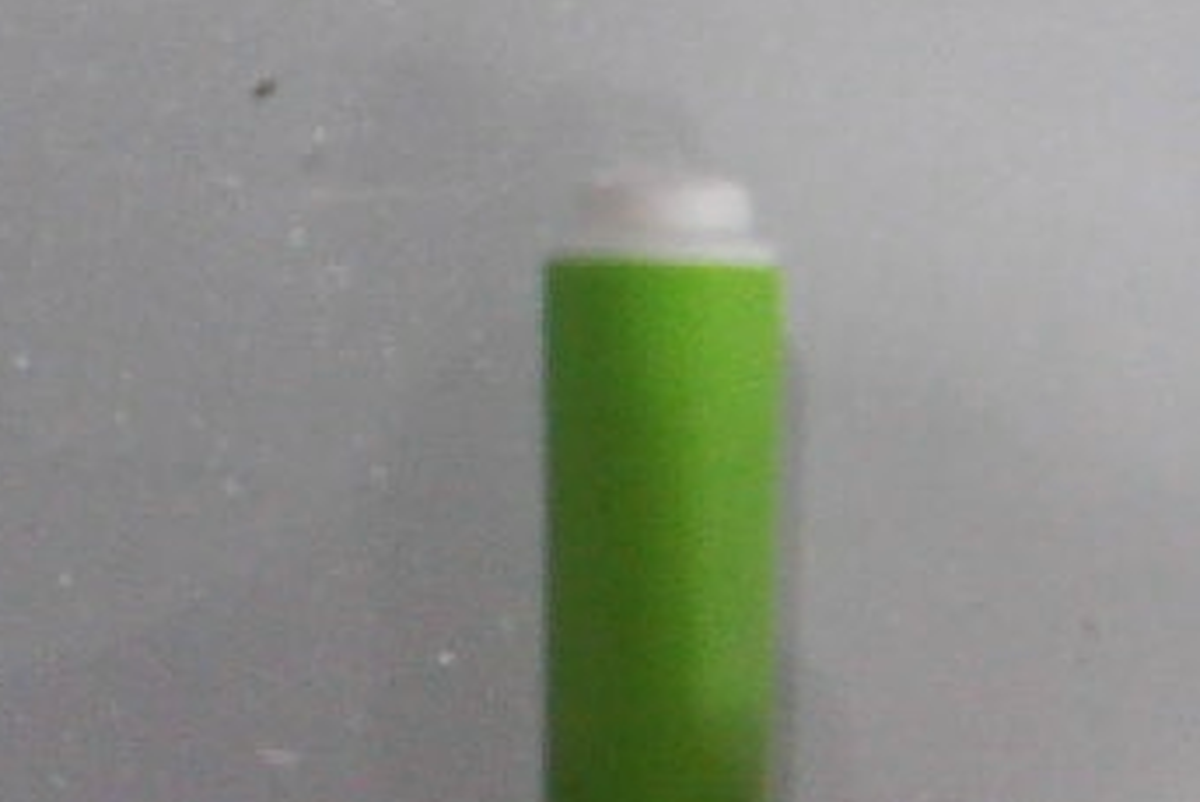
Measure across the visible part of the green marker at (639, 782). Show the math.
Actual size ≈ 1.4 cm
Endpoints: (546, 781), (769, 784)
Size in the image = √((769 − 546)² + (784 − 781)²) = 223 px
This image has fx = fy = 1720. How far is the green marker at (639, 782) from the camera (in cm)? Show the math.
Distance from the camera = focal length × actual size ÷ size in the image = 1720 × 1.4 ÷ 223 = 10.8 cm
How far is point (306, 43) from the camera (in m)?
0.117
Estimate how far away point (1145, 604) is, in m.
0.124
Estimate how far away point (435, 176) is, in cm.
11.9
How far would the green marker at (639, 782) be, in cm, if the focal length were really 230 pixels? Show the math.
Distance from the camera = focal length × actual size ÷ size in the image = 230 × 1.4 ÷ 223 = 1.4 cm
